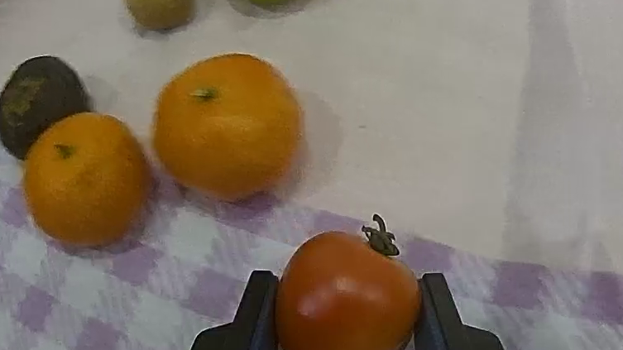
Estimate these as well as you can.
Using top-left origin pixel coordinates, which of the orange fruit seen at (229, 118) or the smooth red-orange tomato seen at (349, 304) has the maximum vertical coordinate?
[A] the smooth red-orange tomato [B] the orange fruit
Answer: A
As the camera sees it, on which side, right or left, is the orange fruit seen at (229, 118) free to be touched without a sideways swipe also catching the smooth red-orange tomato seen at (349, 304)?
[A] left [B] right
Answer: A
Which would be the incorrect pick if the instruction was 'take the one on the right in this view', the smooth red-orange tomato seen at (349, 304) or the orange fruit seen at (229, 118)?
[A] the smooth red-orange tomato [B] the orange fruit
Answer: B
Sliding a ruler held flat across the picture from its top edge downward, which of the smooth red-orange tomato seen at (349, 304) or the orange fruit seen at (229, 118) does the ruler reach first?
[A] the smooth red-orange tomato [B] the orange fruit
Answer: B
